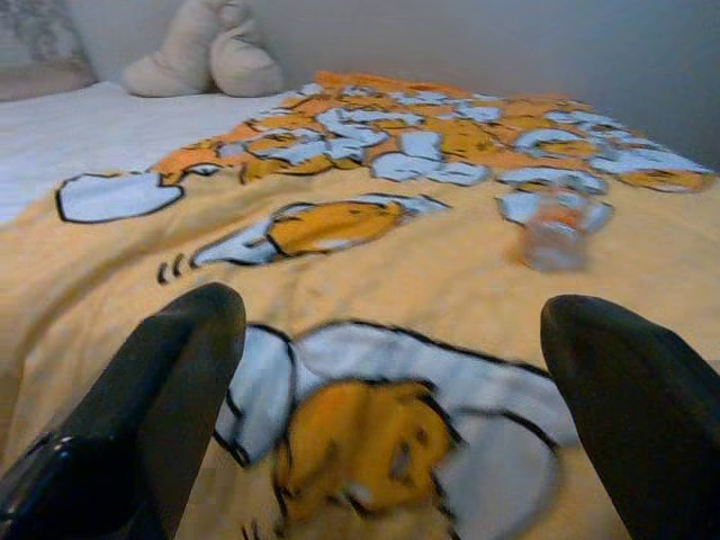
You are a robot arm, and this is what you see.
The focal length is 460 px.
is the spot at pixel (242, 511) nearer to camera compared to the spot at pixel (591, 430)
Answer: nope
Compute the depth of the spot at pixel (441, 405) in camera coordinates.
Answer: 13.3 in
For this image, determine the depth of the spot at pixel (372, 369).
Answer: 13.6 in
distance camera the spot at pixel (567, 300)
Answer: 3.8 in
What's the z-distance of the spot at pixel (358, 104) from the camera?
Answer: 45.7 in
Give me the direct distance from the spot at pixel (591, 430) to the spot at pixel (272, 393).
Answer: 11.4 in
